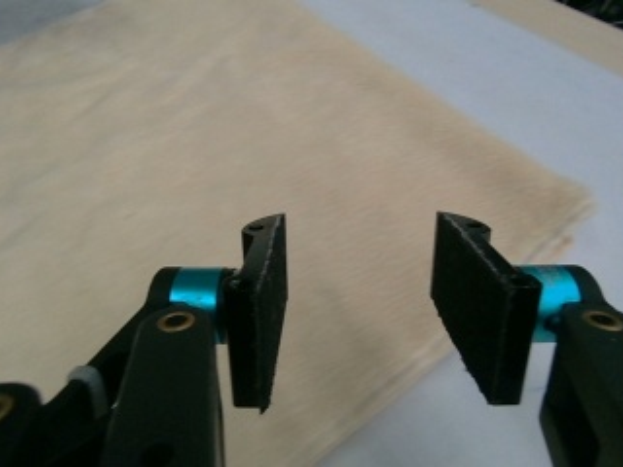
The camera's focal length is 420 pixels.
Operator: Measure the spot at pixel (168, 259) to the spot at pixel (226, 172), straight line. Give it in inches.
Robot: 2
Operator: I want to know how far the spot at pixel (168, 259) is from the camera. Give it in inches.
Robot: 8
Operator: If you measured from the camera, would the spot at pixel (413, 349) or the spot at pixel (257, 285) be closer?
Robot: spot at pixel (257, 285)
